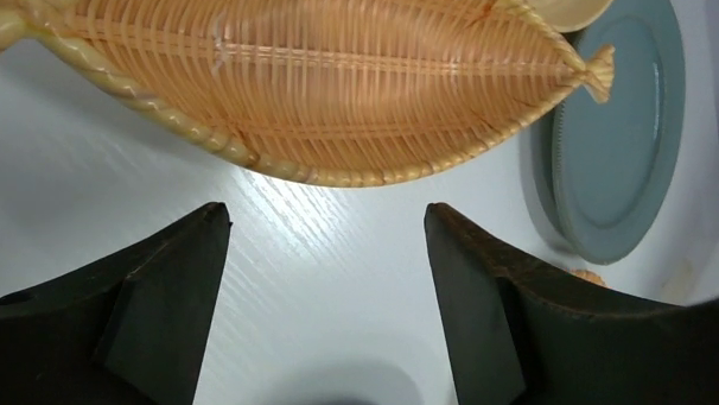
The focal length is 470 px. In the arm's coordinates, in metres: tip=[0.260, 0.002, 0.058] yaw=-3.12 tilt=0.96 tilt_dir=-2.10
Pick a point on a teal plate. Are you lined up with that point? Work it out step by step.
Teal plate: pixel (615, 150)
Where the gripper would land, going straight down: (248, 186)
Gap right in the image ≈ 0.312 m
Gap up in the image ≈ -0.004 m
Image right, in the arm's axes = (cos(yaw), sin(yaw)) = (cos(-3.12), sin(-3.12)) = (-1.000, -0.022)
Image up, in the arm's axes = (-sin(yaw), cos(yaw)) = (0.022, -1.000)
Move = gap right * image right + gap up * image up = 0.312 * (-1.000, -0.022) + (-0.004) * (0.022, -1.000) = (-0.312, -0.003) m
Target = tip + move = (0.260, 0.002) + (-0.312, -0.003) = (-0.052, -0.001) m
Length of the move = sqrt((-0.312)^2 + (-0.003)^2) = 0.312 m
Lined up (within 0.02 m)? 0.312 >= 0.02, so no
